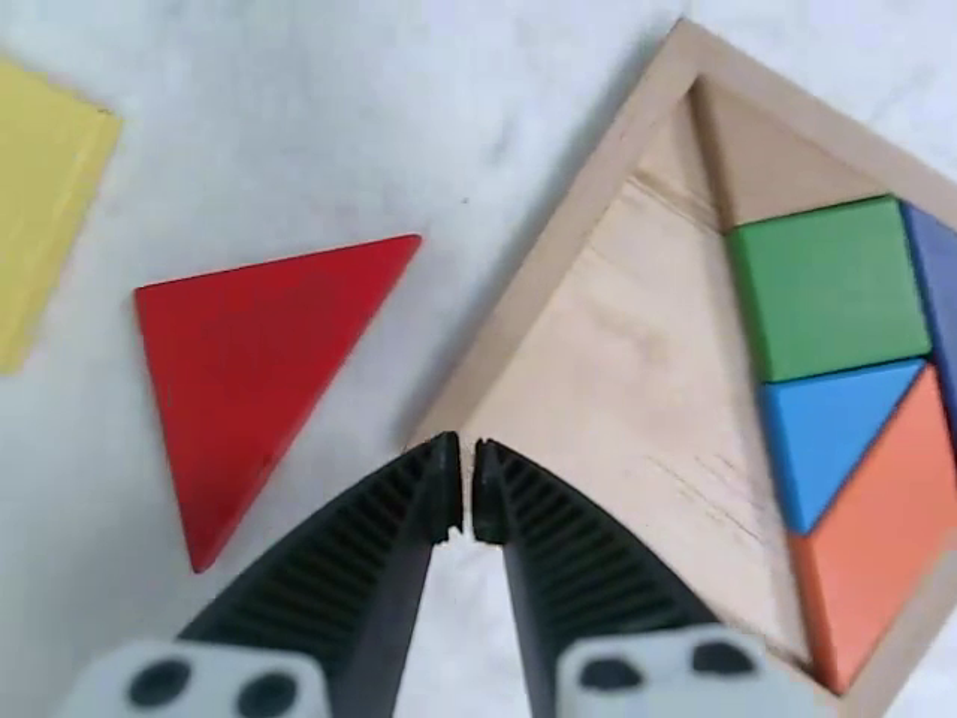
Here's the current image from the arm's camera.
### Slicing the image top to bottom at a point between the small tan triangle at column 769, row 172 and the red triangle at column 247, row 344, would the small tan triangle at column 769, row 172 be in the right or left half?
right

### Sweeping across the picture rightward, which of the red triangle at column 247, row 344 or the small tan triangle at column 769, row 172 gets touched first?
the red triangle

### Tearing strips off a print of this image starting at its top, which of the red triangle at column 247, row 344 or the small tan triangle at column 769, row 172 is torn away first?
the small tan triangle

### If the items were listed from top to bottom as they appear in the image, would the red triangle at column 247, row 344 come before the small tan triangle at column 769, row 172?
no

